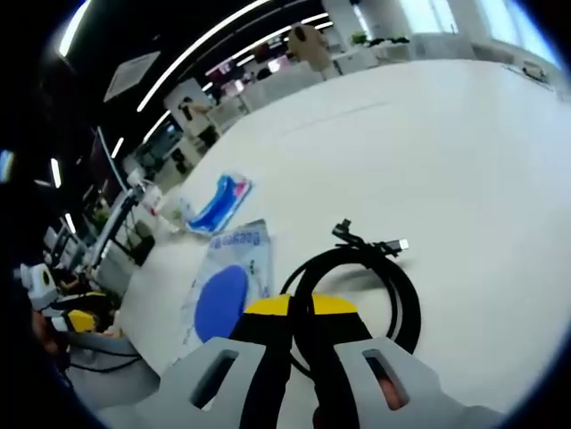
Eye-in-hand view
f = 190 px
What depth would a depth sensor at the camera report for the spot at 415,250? 13.8 centimetres
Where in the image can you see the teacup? can't see any teacup
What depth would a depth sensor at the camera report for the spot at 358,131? 31.0 centimetres
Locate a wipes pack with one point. 227,290
